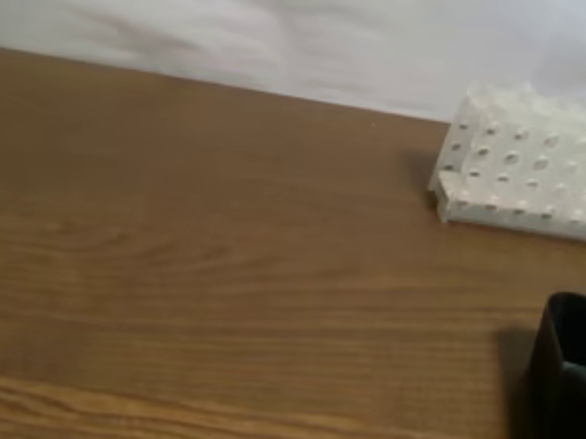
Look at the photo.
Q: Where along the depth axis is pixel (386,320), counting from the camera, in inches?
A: 15.4
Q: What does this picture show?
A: A brown wood-grain surface with a white, hole-covered rack-like object at the right, a dark object at the lower right edge and a white backdrop behind.
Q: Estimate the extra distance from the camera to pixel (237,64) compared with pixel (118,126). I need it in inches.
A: 4.1
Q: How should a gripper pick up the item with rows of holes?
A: Grip it gently by a solid edge and lift it level.
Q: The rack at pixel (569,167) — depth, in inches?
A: 19.0
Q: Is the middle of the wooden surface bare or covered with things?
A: Bare
